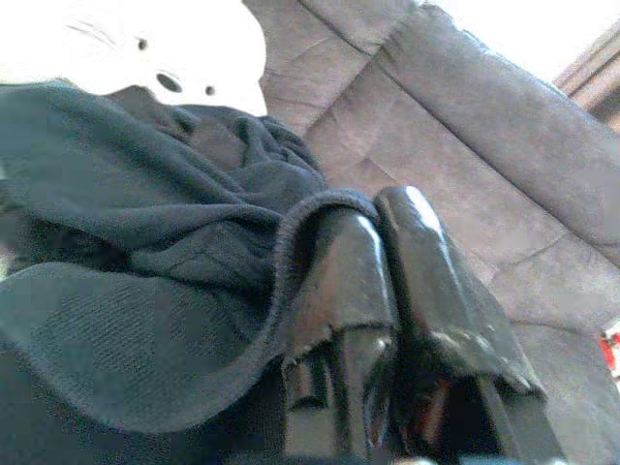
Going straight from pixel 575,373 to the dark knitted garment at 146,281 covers 96.3 centimetres.
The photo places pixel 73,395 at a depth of 7.2 centimetres.
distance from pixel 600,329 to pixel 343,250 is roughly 111.8 centimetres
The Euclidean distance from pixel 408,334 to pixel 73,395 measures 6.2 centimetres.
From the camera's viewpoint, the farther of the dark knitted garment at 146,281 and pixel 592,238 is pixel 592,238.
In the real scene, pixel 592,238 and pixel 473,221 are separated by 27.1 centimetres, point to point.
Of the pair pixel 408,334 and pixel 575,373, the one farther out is pixel 575,373.
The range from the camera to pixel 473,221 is 88.8 centimetres.
